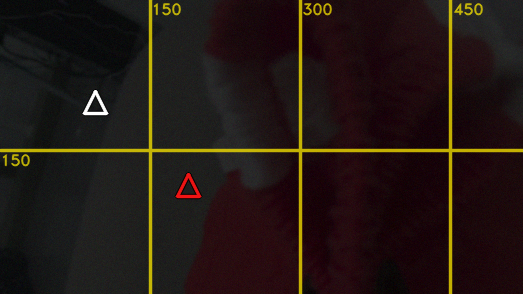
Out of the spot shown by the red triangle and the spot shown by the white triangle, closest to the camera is the spot shown by the red triangle.
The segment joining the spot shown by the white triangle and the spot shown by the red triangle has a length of 1.80 m.
